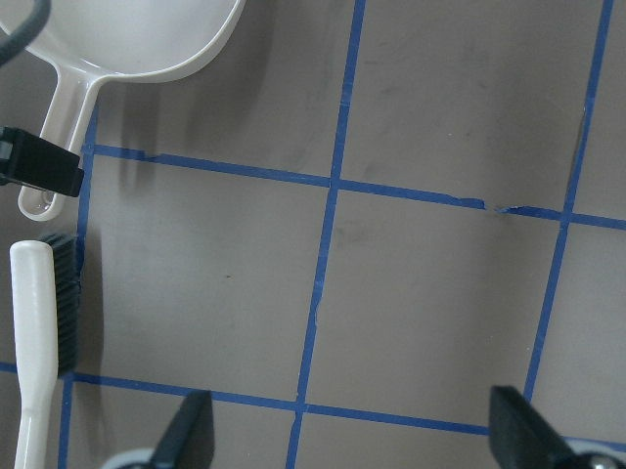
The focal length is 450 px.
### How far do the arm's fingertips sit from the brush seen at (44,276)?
35.6 cm

